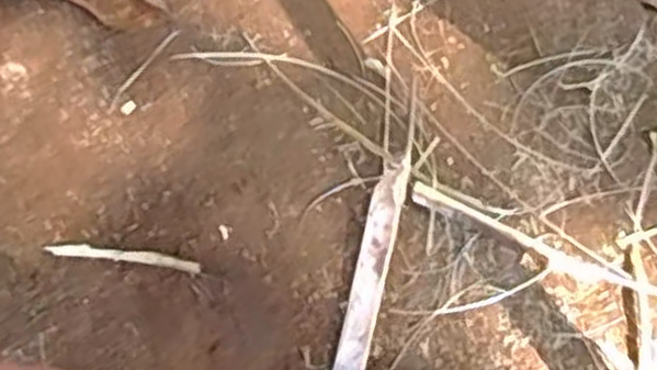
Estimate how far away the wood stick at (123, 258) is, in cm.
49.1
